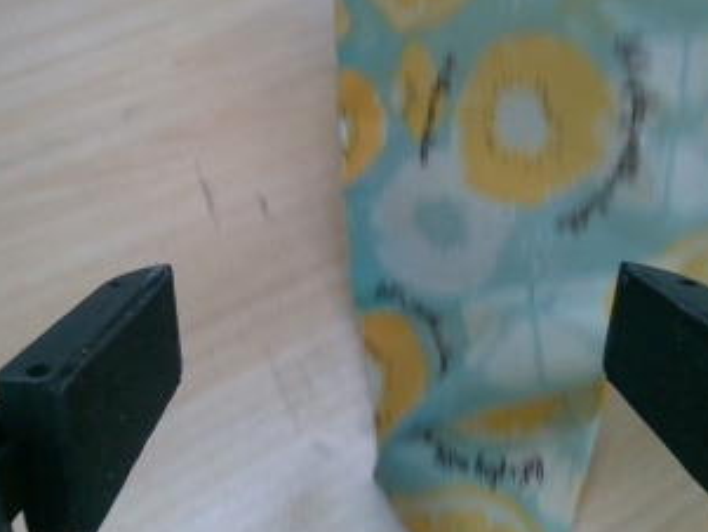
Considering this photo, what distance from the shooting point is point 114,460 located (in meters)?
0.07

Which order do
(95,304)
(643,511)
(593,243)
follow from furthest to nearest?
(593,243) → (643,511) → (95,304)

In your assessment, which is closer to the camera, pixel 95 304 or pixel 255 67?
pixel 95 304

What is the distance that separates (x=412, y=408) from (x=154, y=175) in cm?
15.6

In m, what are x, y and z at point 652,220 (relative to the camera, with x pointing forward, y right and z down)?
(0.166, 0.096, -0.015)

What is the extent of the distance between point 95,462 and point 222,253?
0.14m

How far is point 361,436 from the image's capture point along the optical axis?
0.16 m

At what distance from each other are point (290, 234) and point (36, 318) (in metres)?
0.10

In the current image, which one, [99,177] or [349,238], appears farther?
[99,177]

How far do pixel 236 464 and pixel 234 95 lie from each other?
0.587ft

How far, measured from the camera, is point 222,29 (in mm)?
288

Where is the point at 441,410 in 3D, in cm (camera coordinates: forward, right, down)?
(15.8, 2.7, 4.4)

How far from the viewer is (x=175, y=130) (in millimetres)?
245

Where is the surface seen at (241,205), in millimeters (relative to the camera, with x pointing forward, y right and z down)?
(216, -48, -26)

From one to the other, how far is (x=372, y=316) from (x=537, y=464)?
68 millimetres

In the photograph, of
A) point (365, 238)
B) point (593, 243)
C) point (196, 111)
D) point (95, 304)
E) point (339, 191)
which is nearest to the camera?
point (95, 304)

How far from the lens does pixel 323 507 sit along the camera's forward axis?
152 mm

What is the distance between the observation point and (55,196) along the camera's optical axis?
22.7 centimetres

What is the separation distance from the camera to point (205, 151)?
0.24m

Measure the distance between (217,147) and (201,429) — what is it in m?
0.13

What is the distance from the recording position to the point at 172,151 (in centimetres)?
23.7

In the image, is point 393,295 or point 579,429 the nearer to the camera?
point 579,429

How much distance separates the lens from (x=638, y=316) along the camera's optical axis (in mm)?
86
